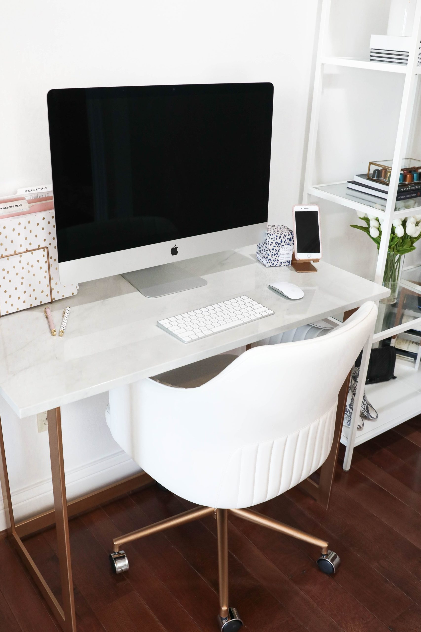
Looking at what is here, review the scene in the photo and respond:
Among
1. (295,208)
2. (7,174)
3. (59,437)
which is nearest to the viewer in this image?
(59,437)

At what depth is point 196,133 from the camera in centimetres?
151

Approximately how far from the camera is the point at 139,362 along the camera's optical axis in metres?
1.25

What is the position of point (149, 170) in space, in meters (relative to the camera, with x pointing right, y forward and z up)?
(-0.16, 1.46, 0.37)

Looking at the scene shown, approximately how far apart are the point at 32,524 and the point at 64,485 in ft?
2.09

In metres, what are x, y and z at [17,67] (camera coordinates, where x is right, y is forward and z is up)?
(-0.47, 1.39, 0.60)

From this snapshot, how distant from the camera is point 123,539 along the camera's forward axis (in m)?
1.68

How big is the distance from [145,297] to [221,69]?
76 cm

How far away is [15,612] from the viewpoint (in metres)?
1.55

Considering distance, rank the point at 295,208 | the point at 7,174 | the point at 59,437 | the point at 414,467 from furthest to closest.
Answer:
the point at 414,467 > the point at 295,208 > the point at 7,174 > the point at 59,437

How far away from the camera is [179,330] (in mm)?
1364

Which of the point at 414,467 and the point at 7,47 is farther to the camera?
the point at 414,467

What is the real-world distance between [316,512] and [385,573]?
29 cm

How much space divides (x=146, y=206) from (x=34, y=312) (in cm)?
39

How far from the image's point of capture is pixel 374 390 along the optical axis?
240 centimetres

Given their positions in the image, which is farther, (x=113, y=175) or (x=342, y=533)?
(x=342, y=533)

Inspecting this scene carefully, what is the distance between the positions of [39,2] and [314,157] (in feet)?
3.41

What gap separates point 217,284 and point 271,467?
0.55 meters

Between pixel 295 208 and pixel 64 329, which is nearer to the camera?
pixel 64 329

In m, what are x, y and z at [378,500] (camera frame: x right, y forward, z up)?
(0.58, 1.98, -0.64)

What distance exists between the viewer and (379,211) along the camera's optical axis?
1850mm

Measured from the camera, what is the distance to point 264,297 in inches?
62.4

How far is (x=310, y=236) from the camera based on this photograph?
70.4 inches
